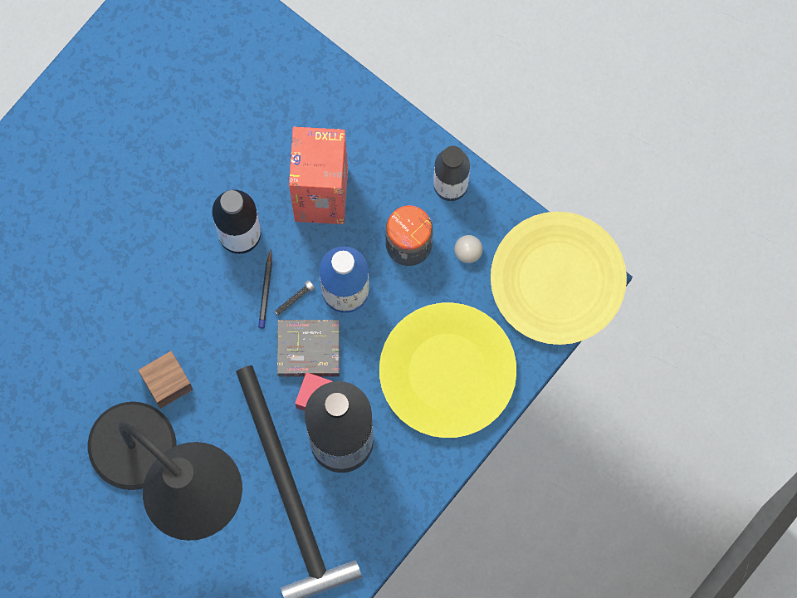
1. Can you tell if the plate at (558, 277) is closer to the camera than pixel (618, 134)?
Yes
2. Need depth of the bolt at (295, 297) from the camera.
3.79m
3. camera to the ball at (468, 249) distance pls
3.78m
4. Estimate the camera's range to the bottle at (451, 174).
3.71m
